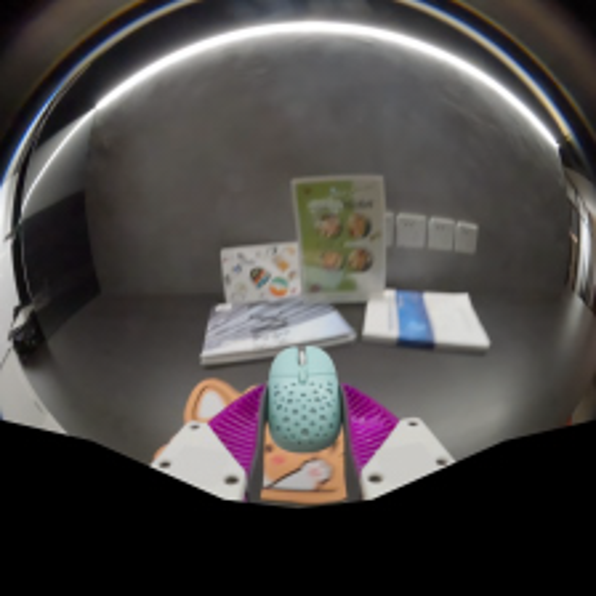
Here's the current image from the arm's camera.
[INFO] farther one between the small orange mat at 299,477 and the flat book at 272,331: flat book
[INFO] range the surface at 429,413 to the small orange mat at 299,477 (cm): 21.0
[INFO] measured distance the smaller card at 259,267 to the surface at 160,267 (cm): 37.1
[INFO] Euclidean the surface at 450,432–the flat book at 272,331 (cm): 39.3
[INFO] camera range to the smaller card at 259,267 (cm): 62.1
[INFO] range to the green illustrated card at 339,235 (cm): 53.2
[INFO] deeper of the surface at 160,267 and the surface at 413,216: surface at 160,267
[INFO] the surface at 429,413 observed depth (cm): 27.5
